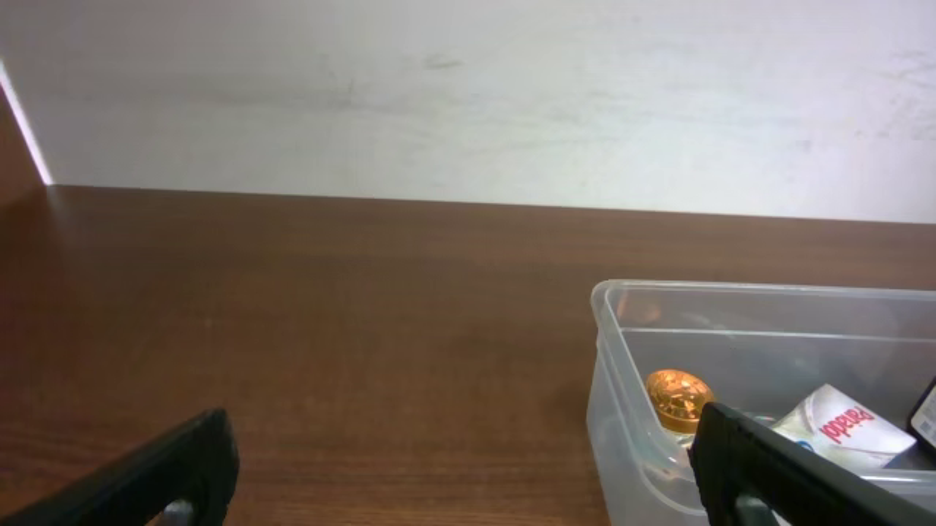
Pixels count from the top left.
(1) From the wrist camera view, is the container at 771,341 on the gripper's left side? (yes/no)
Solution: No.
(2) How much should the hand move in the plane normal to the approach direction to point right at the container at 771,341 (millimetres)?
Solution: It's 184 mm right and 96 mm down.
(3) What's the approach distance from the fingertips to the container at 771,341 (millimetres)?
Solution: Close to 167 mm.
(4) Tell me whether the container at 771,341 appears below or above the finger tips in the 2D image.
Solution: The container at 771,341 appears above the finger tips in the 2D image.
